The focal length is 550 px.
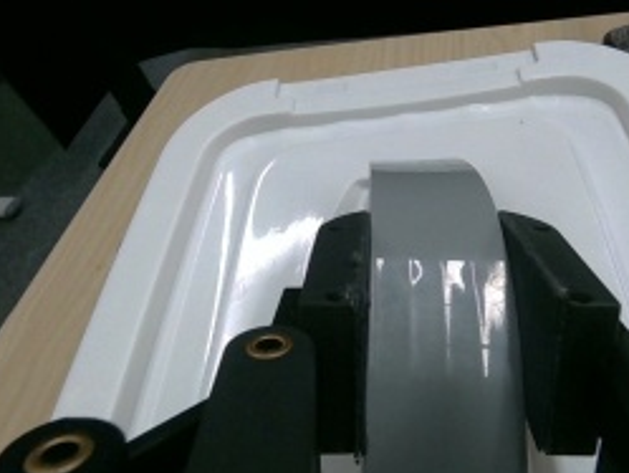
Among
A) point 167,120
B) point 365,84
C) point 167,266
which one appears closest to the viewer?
point 167,266

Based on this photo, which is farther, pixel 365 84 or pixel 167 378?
pixel 365 84

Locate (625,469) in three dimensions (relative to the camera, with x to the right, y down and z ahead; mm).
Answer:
(36, 27, 61)

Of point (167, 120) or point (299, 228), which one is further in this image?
point (167, 120)

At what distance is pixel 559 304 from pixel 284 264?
0.319 feet

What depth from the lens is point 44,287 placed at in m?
0.434

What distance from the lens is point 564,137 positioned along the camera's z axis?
156mm

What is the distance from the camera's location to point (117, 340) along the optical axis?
13.5cm

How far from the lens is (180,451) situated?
70 mm

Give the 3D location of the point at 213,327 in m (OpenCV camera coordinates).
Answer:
(-0.025, 0.023, 0.144)

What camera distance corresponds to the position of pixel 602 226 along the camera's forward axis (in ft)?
0.410

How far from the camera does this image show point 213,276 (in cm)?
16.1

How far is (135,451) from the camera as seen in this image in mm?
67

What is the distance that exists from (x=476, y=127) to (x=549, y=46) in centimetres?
4.4

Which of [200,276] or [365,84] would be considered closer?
[200,276]

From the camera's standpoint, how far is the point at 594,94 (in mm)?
164

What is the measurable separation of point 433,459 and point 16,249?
5.745ft

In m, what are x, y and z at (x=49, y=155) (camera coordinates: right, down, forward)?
(-0.857, -0.267, 1.902)

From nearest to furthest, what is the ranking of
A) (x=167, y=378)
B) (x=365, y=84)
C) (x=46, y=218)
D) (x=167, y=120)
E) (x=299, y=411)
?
(x=299, y=411), (x=167, y=378), (x=365, y=84), (x=167, y=120), (x=46, y=218)

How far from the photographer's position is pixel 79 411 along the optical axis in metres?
0.119

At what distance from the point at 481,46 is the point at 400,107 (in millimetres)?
339

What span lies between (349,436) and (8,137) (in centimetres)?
229.6
